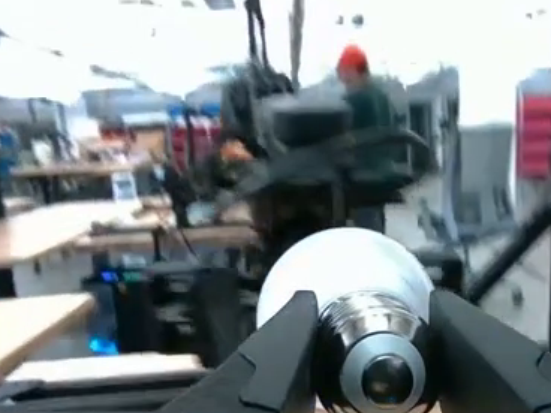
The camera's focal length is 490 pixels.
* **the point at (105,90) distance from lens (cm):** 506.3
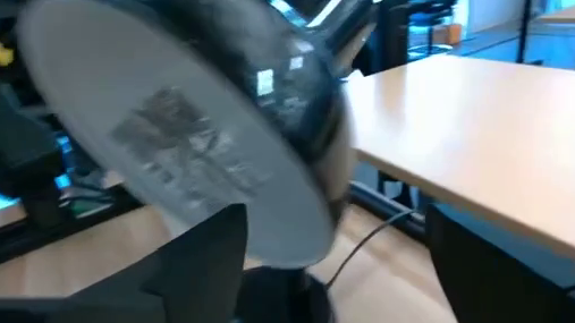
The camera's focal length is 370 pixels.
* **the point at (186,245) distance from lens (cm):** 7.8
